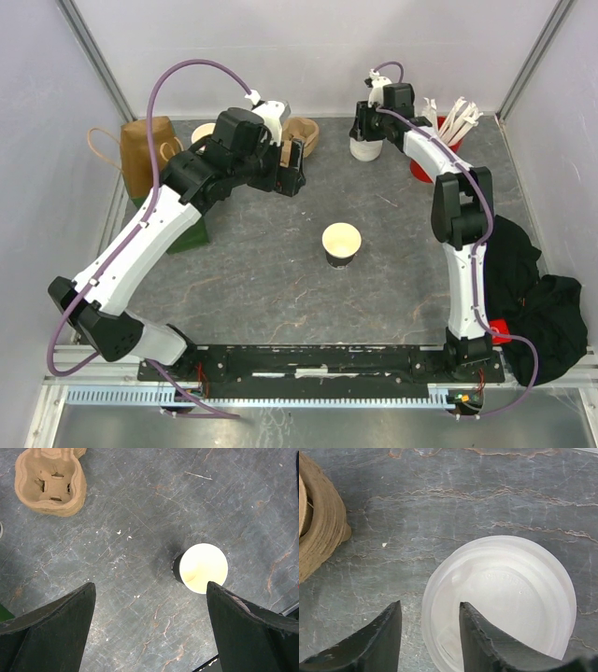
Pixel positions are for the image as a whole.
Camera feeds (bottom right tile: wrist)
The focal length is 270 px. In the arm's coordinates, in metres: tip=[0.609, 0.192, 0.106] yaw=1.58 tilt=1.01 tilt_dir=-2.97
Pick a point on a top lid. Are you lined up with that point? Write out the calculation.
Top lid: at (500, 601)
Where the gripper would land if lowered vertically: (441, 607)
Gap right in the picture ≈ 0.037 m
Gap up in the picture ≈ 0.004 m
Picture right, in the arm's axes = (cos(yaw), sin(yaw)) = (cos(1.58), sin(1.58)) = (-0.009, 1.000)
Picture up, in the arm's axes = (-sin(yaw), cos(yaw)) = (-1.000, -0.009)
Move = gap right * picture right + gap up * picture up = 0.037 * (-0.009, 1.000) + 0.004 * (-1.000, -0.009) = (-0.004, 0.037) m
Goal = tip + move = (0.609, 0.192) + (-0.004, 0.037) = (0.605, 0.229) m
Length of the move = sqrt((-0.004)^2 + 0.037^2) = 0.037 m
Lined up (within 0.02 m)? 0.037 >= 0.02, so no
